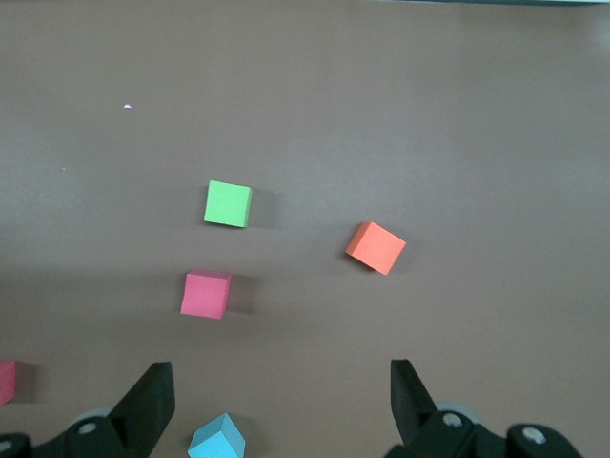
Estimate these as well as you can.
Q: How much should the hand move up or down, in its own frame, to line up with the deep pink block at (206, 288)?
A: 6.8 centimeters down
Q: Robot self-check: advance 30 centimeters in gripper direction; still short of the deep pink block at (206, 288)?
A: yes
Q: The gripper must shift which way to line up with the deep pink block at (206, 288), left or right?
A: left
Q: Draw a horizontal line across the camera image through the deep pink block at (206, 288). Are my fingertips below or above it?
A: below
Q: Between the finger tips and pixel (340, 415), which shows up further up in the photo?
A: the finger tips
